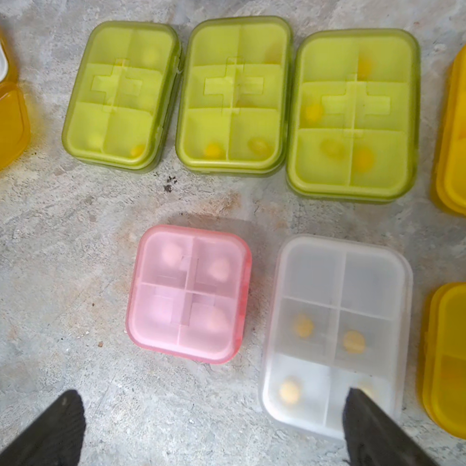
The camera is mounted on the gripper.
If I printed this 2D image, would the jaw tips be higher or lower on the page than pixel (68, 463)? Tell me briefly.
The jaw tips are higher in the 2D image.
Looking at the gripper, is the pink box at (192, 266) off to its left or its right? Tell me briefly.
I'd say left.
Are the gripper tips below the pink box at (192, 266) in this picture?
Yes.
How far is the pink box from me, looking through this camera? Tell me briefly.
Looks like 19.2 centimetres.
